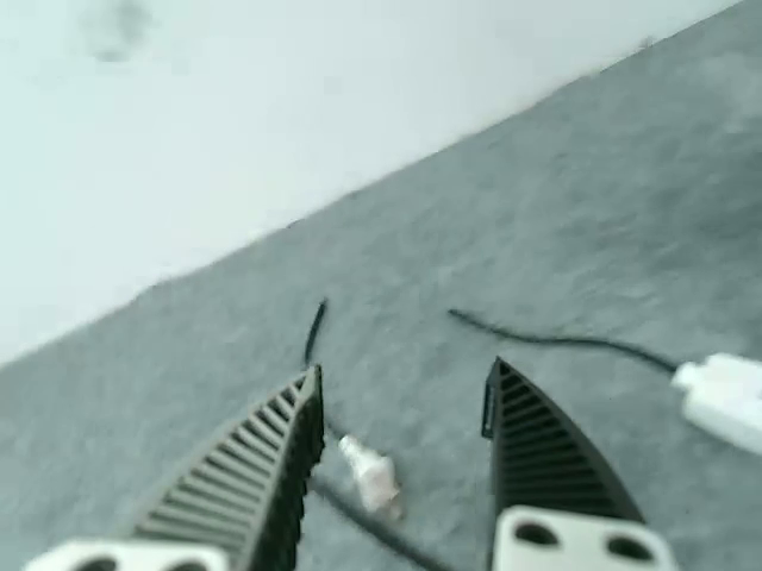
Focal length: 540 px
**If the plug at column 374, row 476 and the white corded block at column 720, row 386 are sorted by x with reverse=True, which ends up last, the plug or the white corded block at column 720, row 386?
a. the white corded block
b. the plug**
b. the plug

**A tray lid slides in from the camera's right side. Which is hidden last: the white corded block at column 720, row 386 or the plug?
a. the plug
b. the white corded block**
a. the plug

